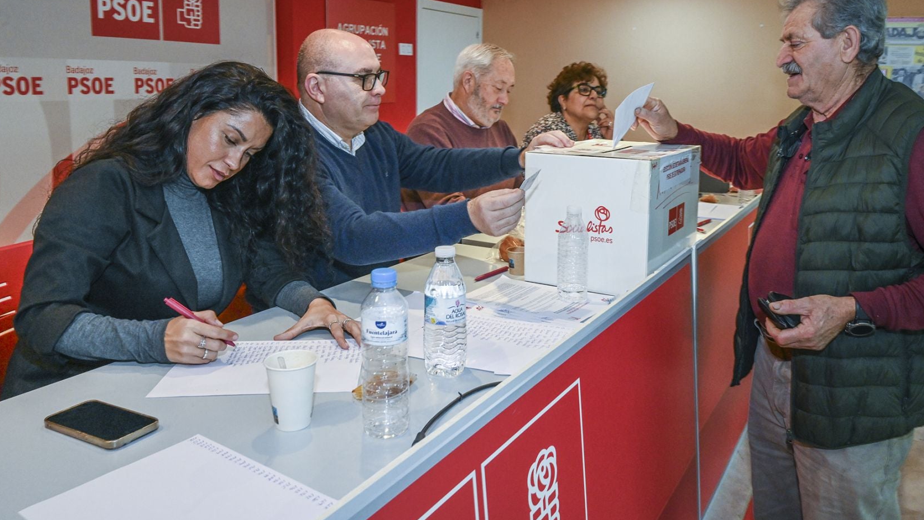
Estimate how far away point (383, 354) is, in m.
1.117
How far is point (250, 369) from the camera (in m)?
1.219
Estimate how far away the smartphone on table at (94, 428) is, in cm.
100.8
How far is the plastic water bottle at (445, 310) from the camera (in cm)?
123.6
